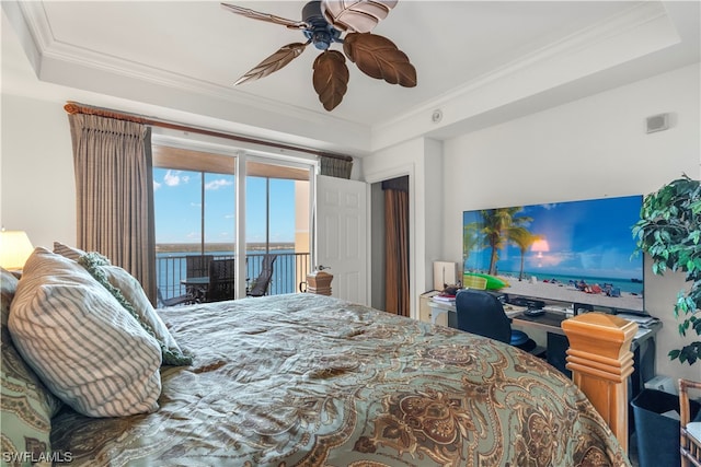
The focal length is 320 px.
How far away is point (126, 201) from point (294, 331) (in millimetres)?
2358

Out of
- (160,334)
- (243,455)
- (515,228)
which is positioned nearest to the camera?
(243,455)

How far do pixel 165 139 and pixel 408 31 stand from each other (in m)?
2.45

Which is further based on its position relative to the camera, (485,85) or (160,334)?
(485,85)

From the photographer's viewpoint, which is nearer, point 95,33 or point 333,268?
point 95,33

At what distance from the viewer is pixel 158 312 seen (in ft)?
5.80

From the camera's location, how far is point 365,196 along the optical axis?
4449 mm

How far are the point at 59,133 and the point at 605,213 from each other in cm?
428

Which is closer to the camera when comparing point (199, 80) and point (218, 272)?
point (199, 80)

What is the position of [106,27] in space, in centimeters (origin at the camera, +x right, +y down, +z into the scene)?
(-162, -137, 215)

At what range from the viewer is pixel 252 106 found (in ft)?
10.7

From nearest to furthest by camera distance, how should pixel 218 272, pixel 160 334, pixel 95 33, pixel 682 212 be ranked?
pixel 160 334, pixel 682 212, pixel 95 33, pixel 218 272

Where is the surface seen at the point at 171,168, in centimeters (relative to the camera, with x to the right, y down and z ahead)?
(-204, -73, 367)

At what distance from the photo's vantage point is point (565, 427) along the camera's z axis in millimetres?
938

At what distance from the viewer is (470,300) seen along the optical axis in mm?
2389

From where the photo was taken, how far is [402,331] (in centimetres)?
139

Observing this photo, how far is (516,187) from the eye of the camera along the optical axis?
3.09 meters

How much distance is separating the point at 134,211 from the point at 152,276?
60 centimetres

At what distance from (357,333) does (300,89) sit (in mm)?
2452

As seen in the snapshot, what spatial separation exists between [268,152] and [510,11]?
8.69 ft

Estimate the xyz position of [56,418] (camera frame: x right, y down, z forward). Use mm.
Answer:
(-655, 412, 719)

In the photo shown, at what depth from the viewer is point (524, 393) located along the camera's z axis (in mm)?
941

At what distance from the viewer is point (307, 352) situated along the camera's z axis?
1159mm
